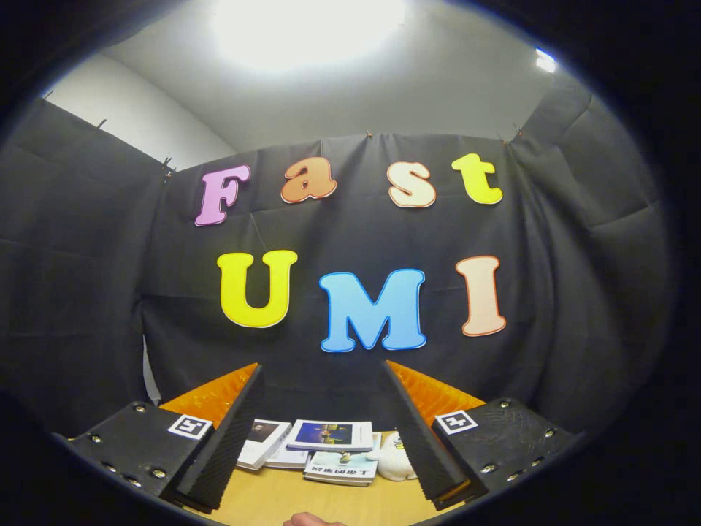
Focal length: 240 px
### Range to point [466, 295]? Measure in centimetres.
approx. 77.6 cm

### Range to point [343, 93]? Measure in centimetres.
approx. 147.6 cm

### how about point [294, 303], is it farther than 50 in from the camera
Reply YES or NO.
NO

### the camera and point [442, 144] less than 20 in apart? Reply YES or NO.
NO

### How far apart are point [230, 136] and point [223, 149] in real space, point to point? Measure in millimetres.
approx. 173 mm

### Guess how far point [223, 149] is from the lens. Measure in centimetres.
approx. 191.0 cm

